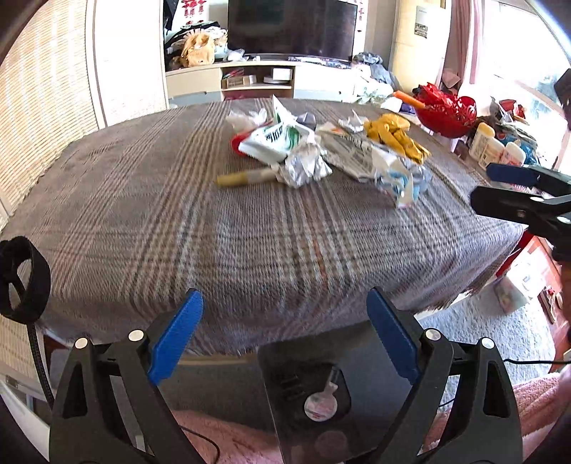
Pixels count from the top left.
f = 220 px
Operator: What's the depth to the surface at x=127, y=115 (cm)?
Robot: Approximately 61.1 centimeters.
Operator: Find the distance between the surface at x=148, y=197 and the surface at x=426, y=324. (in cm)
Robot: Approximately 68.2 centimeters.
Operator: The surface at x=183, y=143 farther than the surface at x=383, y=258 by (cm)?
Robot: Approximately 12.9 centimeters.
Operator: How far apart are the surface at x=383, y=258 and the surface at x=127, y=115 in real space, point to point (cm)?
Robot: Approximately 95.8 centimeters.
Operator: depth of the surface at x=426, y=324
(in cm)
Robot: Approximately 48.8 centimeters.
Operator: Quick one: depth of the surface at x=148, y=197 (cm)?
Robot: Approximately 19.6 centimeters.
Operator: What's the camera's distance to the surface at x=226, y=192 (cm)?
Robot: Approximately 20.5 centimeters.
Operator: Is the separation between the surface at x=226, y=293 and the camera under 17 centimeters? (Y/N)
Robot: Y.
